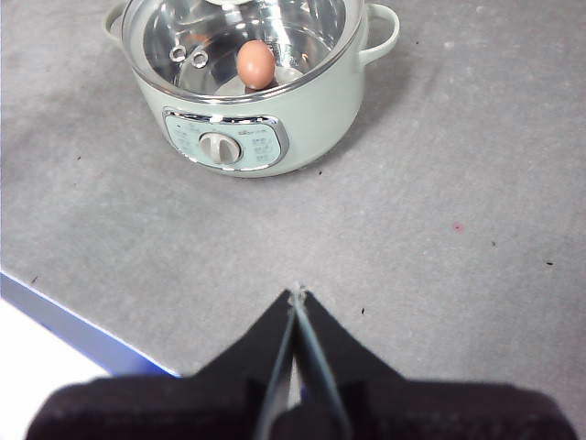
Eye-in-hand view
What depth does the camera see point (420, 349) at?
37.4 centimeters

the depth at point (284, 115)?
37.5 centimeters

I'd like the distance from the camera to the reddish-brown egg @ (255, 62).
43.8 centimeters

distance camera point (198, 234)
45.0 centimeters

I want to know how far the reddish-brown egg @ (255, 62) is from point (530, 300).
35.9 centimeters

